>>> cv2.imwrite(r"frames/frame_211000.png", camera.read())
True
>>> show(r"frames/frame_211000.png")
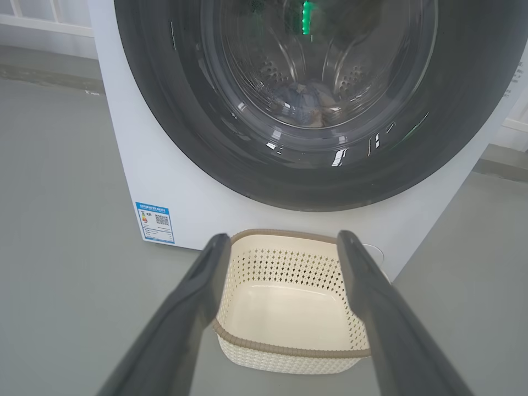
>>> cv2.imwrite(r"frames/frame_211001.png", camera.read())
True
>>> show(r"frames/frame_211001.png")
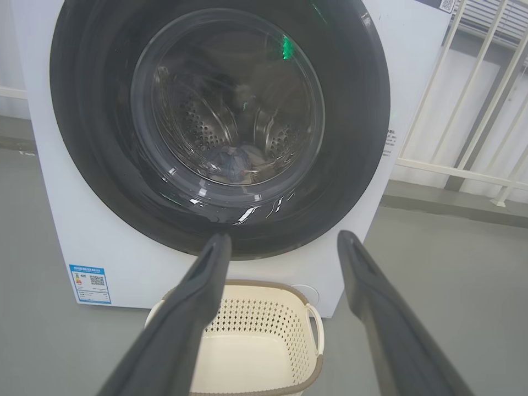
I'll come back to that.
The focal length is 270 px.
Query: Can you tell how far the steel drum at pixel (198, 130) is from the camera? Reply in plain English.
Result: In camera coordinates, the steel drum at pixel (198, 130) has a depth of 44.9 centimeters.
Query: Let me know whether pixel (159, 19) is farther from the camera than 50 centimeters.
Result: nope
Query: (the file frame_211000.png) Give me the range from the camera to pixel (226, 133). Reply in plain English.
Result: Pixel (226, 133) is at a depth of 38.9 centimeters.
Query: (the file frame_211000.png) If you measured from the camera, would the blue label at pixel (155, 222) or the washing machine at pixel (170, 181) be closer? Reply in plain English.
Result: Out of the blue label at pixel (155, 222) and the washing machine at pixel (170, 181), closest to the camera is the washing machine.
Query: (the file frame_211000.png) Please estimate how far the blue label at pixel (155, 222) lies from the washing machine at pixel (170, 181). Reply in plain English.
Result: The Euclidean distance from the blue label at pixel (155, 222) to the washing machine at pixel (170, 181) measures 11.5 centimeters.
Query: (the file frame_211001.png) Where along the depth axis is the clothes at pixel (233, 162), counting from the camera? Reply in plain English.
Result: The clothes at pixel (233, 162) is at a depth of 47.5 centimeters.
